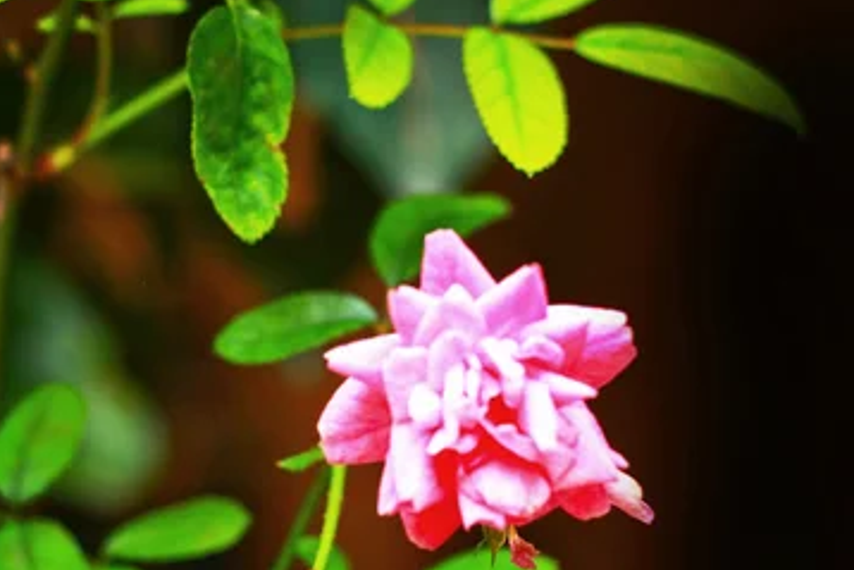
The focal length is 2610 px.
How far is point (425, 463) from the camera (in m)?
0.338
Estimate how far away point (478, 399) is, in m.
0.340
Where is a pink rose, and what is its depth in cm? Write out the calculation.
Location: (483, 401)
Edge pixels: (330, 351), (640, 490)
Size in pixels = sqrt((640 - 330)^2 + (490 - 351)^2) = 340 px
True size ≈ 4.5 cm
Depth = focal length * true size / size in pixels = 2610 * 4.5 / 340 = 34.5 cm
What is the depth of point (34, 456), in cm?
47.5
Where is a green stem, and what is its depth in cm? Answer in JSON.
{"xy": [323, 547], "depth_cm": 38.0}
